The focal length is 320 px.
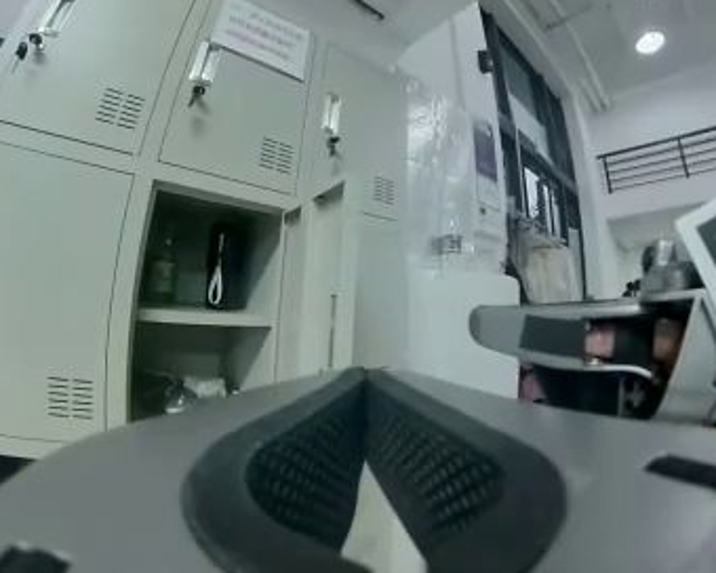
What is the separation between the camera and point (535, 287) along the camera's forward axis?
2.415m

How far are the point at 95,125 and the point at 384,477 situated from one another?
576 millimetres

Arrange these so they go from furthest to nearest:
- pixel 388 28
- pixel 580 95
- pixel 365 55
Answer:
pixel 580 95, pixel 388 28, pixel 365 55

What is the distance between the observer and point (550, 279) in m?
2.525

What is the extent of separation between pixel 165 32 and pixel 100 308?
1.609ft

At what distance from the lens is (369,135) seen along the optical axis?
72.0cm

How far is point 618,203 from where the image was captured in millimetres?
4821

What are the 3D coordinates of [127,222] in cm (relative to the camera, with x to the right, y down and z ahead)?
(-35.3, -8.3, 41.9)

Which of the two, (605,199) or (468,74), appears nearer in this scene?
(468,74)

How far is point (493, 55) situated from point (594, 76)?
121.01 inches

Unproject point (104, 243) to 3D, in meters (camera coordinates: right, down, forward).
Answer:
(-0.377, -0.047, 0.401)

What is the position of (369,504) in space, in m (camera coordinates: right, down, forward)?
(0.027, 0.538, 0.742)

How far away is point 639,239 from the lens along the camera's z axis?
4.922 metres

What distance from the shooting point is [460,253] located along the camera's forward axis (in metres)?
0.963

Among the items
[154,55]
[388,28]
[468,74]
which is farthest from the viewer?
[468,74]

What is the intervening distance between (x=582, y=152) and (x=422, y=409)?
6.271m

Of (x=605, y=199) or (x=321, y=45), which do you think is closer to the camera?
(x=321, y=45)

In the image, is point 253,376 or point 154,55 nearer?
point 154,55

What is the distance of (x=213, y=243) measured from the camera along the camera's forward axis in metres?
0.668

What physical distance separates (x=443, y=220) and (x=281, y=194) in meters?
0.588

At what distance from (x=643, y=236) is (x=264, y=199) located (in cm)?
711.4

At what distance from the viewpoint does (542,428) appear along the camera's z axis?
0.235ft

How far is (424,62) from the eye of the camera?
5.197 ft
